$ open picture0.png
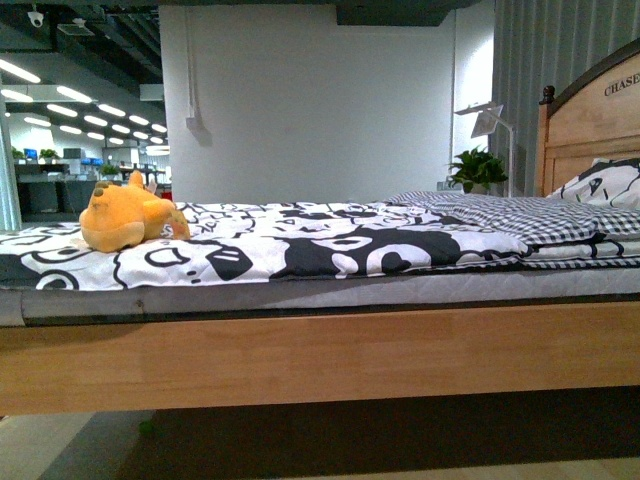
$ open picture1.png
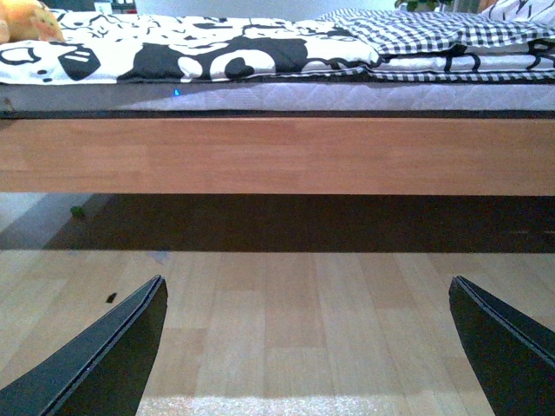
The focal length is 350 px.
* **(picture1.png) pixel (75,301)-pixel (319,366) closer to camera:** Pixel (319,366).
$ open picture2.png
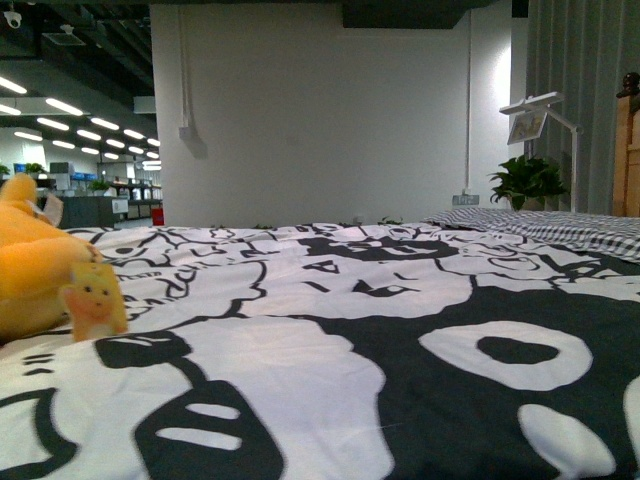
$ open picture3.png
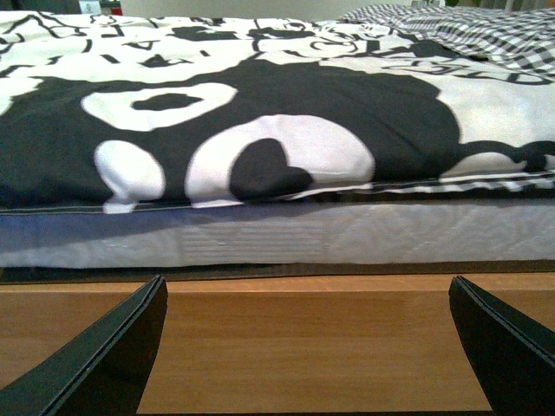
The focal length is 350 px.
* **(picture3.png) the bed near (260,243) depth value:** 23.8 cm.
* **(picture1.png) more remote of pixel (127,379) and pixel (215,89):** Pixel (215,89).
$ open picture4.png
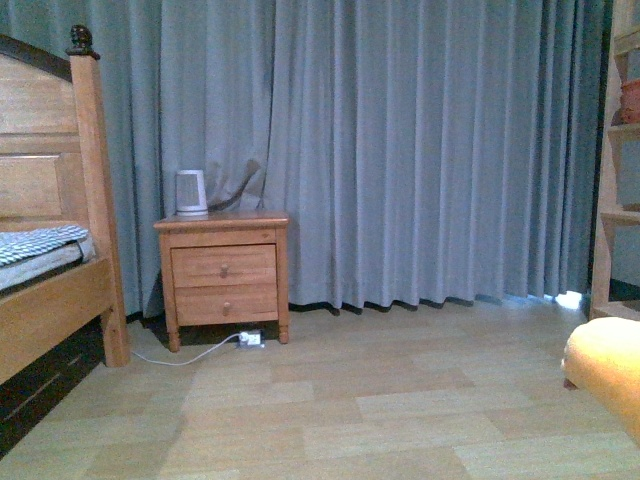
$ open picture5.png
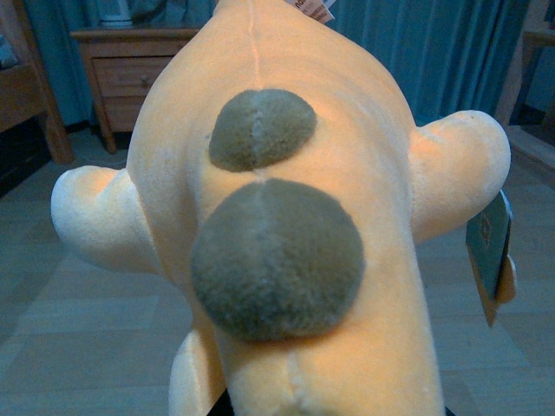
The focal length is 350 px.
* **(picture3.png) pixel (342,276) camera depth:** 25.1 cm.
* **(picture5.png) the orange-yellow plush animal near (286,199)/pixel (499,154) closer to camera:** The orange-yellow plush animal near (286,199).
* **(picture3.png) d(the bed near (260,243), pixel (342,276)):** 6.5 cm.
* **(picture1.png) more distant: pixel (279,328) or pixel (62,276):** Pixel (62,276).
